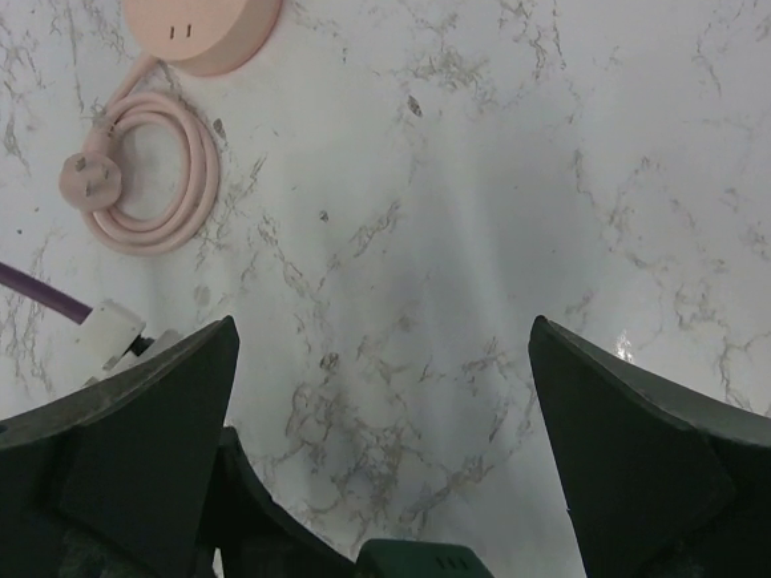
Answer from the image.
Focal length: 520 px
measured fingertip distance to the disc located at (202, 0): 0.255 meters
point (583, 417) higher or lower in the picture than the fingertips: lower
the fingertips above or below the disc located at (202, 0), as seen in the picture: below
